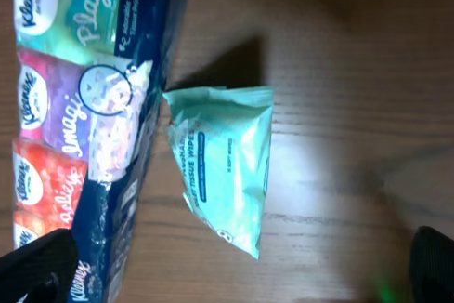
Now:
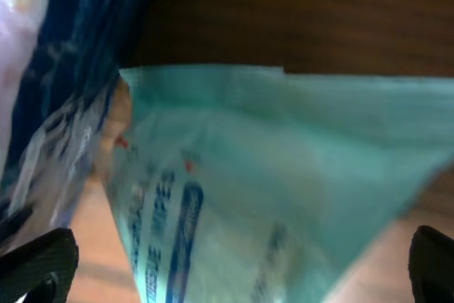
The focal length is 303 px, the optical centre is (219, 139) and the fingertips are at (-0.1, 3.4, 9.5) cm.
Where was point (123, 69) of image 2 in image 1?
[164, 92]
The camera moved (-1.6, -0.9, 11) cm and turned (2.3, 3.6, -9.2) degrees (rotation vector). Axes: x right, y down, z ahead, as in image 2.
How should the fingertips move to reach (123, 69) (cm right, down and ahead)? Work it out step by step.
Match in image 1: (164, 92)
Lens distortion: small
Without the rotation = (164, 92) rotated by (-2.3, -3.6, 9.2) degrees = (152, 94)
Disparity in x = 152 - 123 = 29 px
Pixels from centre = 152 - 219 = -67 px
Depth = (focal length · move right - pixels from centre · move ahead) / disparity = (303 · (-1.6) - (-67) · 11) / 29 = (-484.8 - (-737)) / 29 = 252.2 / 29 = 8.7 cm
Right of the camera = (x - centre x) · depth / focal length = (123 - 219) · 8.7 / 303 = -2.8 cm
Down from the camera = (y - centre y) · depth / focal length = (69 - 139) · 8.7 / 303 = -2.0 cm
Offset = (right, down, depth) - fingertips = (-2.8, -2.0, 8.7) - (-0.1, 3.4, 9.5) = (-2.7, -5.4, -0.8) cm
Would closing now pinch that exact spot? no
